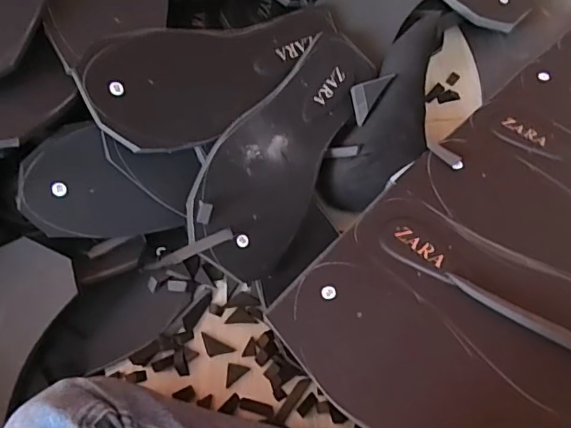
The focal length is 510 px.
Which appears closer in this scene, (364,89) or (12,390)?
(12,390)

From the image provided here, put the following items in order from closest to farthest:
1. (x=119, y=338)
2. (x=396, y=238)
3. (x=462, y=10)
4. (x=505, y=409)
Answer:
(x=505, y=409)
(x=396, y=238)
(x=119, y=338)
(x=462, y=10)

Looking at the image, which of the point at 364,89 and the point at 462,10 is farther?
the point at 462,10

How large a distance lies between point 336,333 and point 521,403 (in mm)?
126

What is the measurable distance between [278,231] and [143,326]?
0.528ft

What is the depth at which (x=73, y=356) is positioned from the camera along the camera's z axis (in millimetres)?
466

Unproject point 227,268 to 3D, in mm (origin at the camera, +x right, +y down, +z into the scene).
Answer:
(-48, 45, 423)

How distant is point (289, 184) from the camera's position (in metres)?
0.462

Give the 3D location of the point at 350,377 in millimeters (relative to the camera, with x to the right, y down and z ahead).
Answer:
(44, 111, 346)

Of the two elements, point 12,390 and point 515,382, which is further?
point 12,390

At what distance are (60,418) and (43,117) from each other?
0.726ft

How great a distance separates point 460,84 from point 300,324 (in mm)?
363

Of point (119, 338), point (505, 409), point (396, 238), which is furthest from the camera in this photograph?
point (119, 338)

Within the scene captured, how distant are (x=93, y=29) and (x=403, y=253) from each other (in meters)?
0.312

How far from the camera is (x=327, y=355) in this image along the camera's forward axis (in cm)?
35.7

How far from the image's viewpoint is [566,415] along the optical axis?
12.21 inches

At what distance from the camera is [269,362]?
18.61 inches

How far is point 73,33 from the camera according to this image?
417 mm

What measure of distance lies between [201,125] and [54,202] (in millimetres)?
138

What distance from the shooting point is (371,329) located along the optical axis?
1.207 ft

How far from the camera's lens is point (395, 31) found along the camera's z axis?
0.537 metres

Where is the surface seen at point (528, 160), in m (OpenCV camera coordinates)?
(0.220, -0.049, 0.463)

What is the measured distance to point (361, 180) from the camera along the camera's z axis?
1.599 feet
